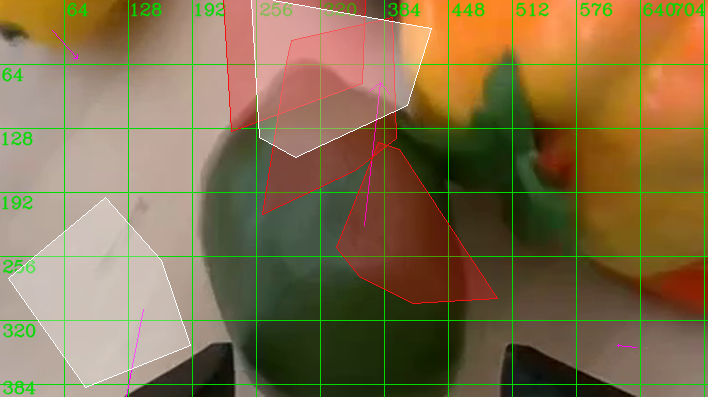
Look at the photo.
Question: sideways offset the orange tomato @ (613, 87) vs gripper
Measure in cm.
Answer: 3.4 centimetres right.

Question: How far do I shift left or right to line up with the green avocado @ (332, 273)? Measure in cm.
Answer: 0.4 centimetres left.

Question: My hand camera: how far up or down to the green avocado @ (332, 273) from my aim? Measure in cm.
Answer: 2.2 centimetres up.

